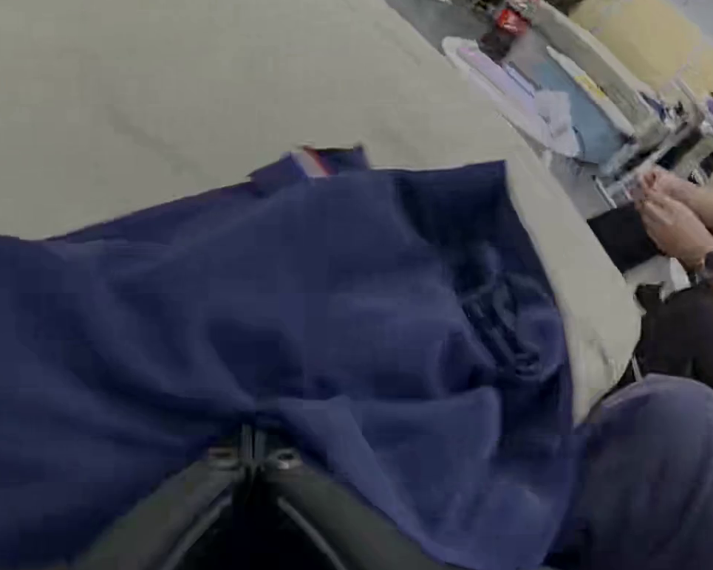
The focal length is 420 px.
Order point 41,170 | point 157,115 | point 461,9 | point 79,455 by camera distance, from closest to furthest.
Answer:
point 79,455 → point 41,170 → point 157,115 → point 461,9

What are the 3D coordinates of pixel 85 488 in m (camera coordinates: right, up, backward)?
(-0.082, -0.069, -0.105)

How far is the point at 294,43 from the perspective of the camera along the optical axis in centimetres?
35.5

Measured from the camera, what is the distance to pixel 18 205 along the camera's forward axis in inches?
6.07

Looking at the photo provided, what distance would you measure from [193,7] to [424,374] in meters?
0.372

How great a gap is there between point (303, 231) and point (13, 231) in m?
0.137

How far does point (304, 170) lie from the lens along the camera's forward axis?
20.8 cm

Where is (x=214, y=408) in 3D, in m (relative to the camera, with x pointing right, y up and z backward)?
(-0.043, -0.040, -0.123)

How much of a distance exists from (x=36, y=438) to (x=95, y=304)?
2.00 inches

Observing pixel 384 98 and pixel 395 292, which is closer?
pixel 395 292

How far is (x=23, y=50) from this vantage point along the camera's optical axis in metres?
0.196

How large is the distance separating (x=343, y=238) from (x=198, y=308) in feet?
0.235

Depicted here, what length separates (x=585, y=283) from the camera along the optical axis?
384 millimetres

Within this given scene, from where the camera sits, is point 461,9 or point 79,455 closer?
point 79,455

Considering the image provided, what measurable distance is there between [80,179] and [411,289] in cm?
17.7

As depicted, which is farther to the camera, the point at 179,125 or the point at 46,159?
the point at 179,125

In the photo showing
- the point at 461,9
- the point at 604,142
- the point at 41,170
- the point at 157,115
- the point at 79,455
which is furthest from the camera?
the point at 461,9

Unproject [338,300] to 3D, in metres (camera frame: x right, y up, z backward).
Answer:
(-0.007, -0.006, -0.172)

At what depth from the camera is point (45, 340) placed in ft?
0.372

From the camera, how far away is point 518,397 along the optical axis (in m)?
0.200

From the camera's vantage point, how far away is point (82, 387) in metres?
0.116

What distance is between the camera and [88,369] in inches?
4.62

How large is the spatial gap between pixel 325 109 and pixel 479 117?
0.770 ft
